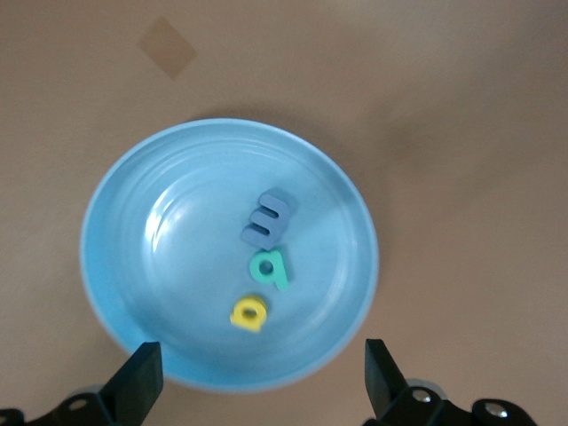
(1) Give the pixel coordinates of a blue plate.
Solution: (168, 240)
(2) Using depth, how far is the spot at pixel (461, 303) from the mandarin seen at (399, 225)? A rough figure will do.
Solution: not in frame
